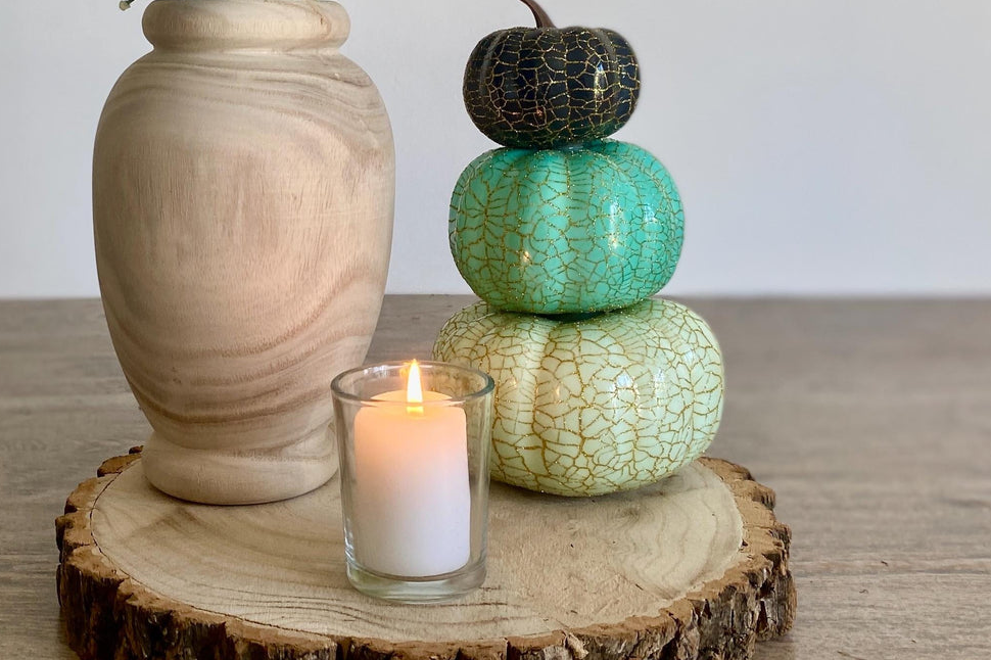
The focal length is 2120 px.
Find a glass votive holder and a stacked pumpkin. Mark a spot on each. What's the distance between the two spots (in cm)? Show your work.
Glass votive holder: at (416, 476), depth ≈ 56.2 cm
Stacked pumpkin: at (576, 270), depth ≈ 63.2 cm
Difference in the image plane ≈ 6.9 cm
Depth difference = 63.2 - 56.2 = 7.0 cm
Total distance = sqrt(difference in the image plane^2 + depth difference^2) = sqrt(6.9^2 + 7.0^2) = 9.8 cm
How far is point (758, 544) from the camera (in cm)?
60.9
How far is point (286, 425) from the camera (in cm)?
63.1
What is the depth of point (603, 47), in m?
0.64
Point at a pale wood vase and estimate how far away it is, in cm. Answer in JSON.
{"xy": [240, 239], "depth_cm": 60.6}
